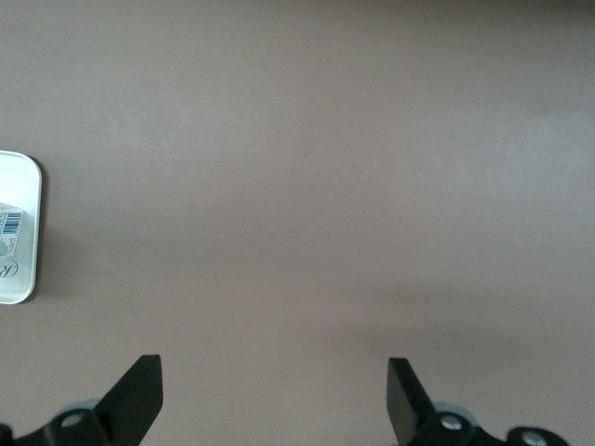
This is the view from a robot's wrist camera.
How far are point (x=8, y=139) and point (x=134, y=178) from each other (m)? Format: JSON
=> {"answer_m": 0.184}
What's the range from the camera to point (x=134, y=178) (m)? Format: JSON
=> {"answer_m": 0.557}
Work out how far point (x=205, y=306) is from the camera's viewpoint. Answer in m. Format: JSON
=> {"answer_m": 0.575}
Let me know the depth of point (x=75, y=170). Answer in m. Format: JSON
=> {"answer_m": 0.554}
